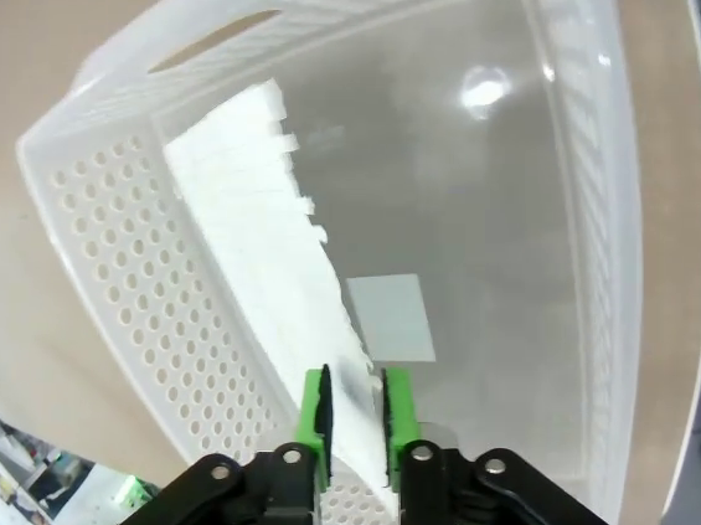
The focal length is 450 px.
which of the spot at (51, 472) and the spot at (231, 190) does the camera see from farther away
the spot at (51, 472)
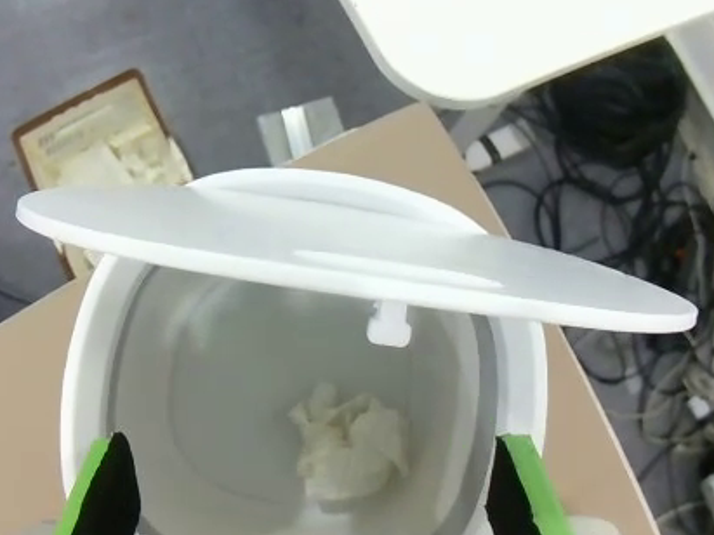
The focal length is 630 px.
which of the spot at (125, 381) and the spot at (655, 447) does the camera see from farther away
the spot at (655, 447)
